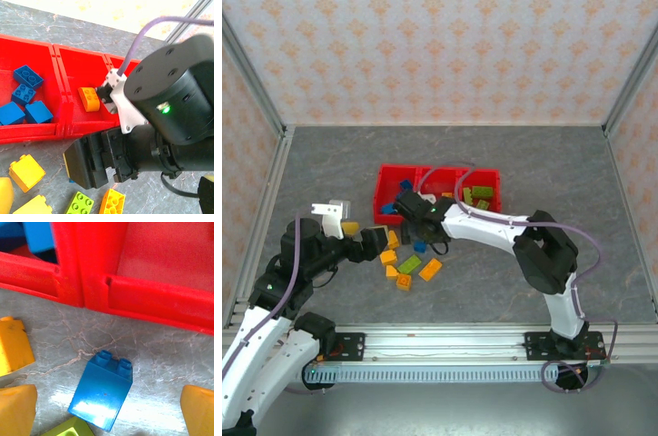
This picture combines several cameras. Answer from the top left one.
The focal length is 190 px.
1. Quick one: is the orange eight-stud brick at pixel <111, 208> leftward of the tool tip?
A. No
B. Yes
A
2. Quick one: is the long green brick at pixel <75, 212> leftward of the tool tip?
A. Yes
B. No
A
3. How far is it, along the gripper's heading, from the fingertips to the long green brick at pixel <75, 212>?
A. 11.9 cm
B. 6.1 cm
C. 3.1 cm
A
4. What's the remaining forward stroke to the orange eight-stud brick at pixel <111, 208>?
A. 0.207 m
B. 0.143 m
B
